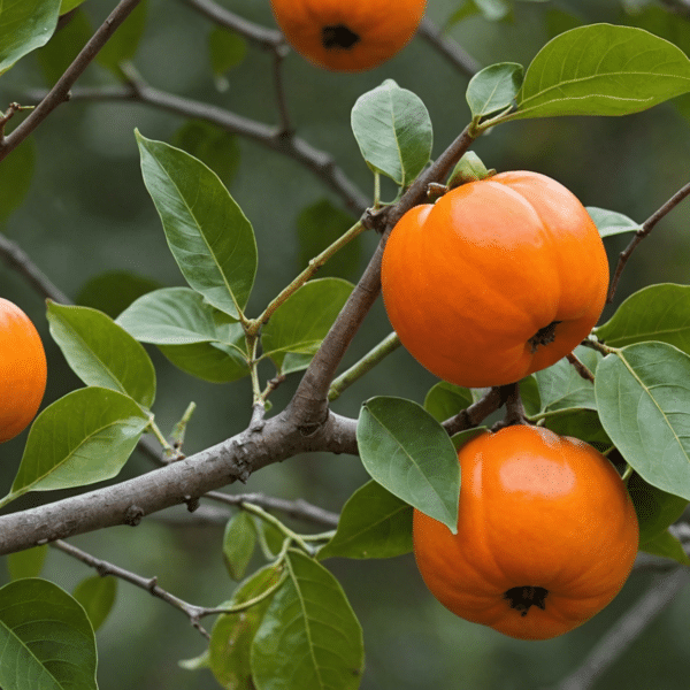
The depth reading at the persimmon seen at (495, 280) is 375 mm.
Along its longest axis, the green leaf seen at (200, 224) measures 75 mm.
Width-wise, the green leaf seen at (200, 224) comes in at 29 mm.
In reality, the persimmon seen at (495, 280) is 68 mm wide.
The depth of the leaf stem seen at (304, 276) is 433 mm.
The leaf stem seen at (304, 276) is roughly 3 mm across.
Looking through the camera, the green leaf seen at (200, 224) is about 458 mm away.
